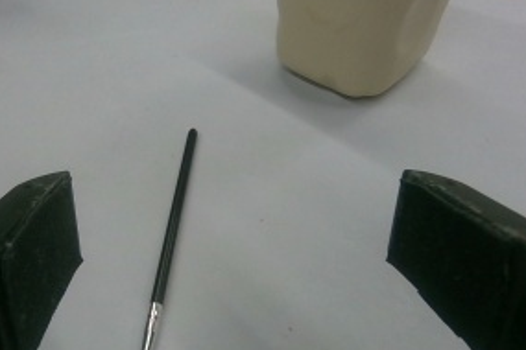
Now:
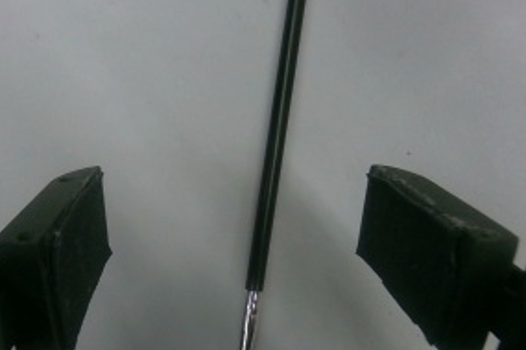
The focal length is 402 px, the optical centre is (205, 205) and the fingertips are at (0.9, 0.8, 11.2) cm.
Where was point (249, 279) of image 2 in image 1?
[154, 293]
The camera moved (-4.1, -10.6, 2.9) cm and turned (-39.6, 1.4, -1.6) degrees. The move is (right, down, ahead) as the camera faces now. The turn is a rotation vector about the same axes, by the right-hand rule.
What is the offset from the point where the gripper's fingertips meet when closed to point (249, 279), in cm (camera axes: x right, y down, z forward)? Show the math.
Match in image 1: (154, 293)
Lens distortion: small
Corrected for the turn = (154, 293) rotated by (39.6, -1.4, 1.6) degrees = (140, -4)
Parallax in y = -4 - 279 = -283 px
Pixels from centre = -4 - 205 = -209 px
Depth = (focal length * move down - pixels from centre * move ahead) / parallax = (402 * (-10.6) - (-209) * 2.9) / (-283) = (-4261.2 - (-606.1)) / (-283) = -3655.1 / (-283) = 12.9 cm
Right of the camera = (x - centre x) * depth / focal length = (249 - 205) * 12.9 / 402 = 1.4 cm
Down from the camera = (y - centre y) * depth / focal length = (279 - 205) * 12.9 / 402 = 2.4 cm
From the fingertips = (right, down, depth) - fingertips = (1.4, 2.4, 12.9) - (0.9, 0.8, 11.2) = (0.5, 1.6, 1.7) cm
Between the fingers? no
